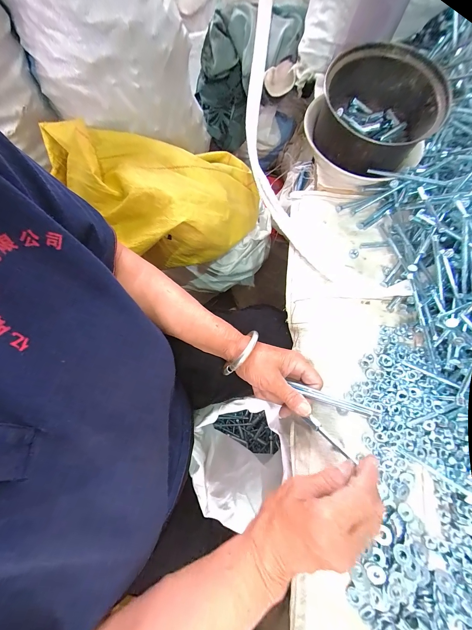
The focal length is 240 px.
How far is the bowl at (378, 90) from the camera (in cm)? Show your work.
Endpoints: (316, 114), (448, 114)
True size ≈ 20.4 cm
Apparent size = 448 − 316 = 132 px
Distance from the camera = focal length × true size ÷ apparent size = 240 × 20.4 ÷ 132 = 37.1 cm
